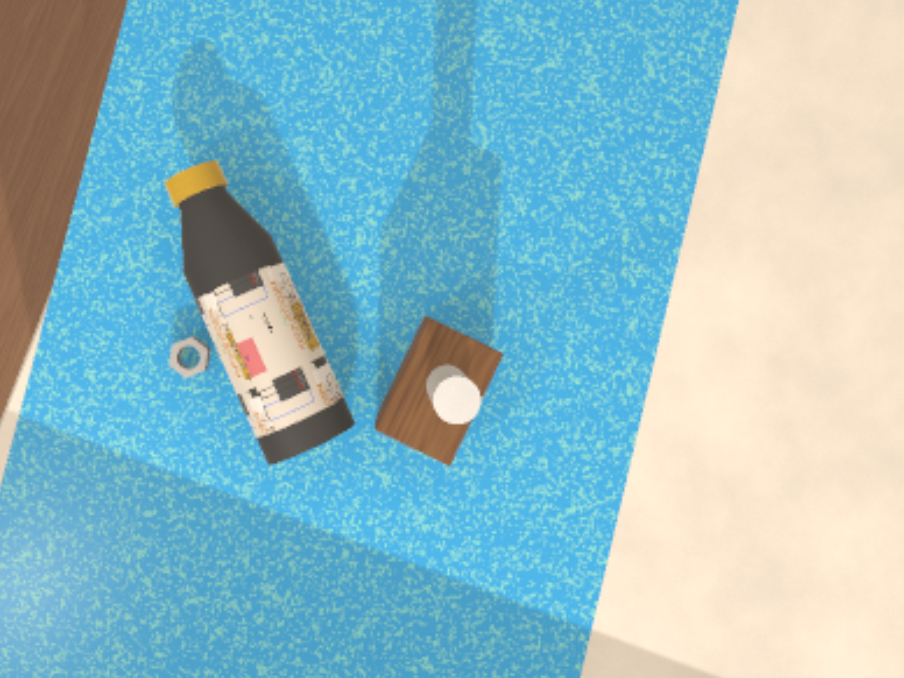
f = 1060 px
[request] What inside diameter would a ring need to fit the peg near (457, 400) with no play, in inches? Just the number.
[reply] 0.8
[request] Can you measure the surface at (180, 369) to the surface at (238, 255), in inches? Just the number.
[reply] 3.1
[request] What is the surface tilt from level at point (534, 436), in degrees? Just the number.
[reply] 0
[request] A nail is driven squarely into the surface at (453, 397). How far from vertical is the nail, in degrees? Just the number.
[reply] 1
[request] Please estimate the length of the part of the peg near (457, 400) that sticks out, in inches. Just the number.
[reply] 2.7
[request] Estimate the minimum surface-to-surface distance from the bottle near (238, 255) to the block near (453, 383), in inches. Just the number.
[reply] 0.4
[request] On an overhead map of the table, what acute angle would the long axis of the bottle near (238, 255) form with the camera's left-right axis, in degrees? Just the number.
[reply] 66
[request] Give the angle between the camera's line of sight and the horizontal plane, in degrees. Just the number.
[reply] 85
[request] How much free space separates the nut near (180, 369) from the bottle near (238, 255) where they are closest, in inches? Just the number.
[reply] 0.4
